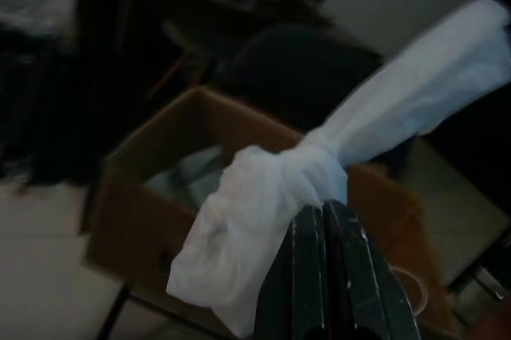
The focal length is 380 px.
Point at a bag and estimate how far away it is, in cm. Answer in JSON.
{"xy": [289, 191], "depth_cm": 11.0}
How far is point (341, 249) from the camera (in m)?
0.08
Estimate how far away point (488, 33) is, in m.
0.12
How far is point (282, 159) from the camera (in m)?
0.12
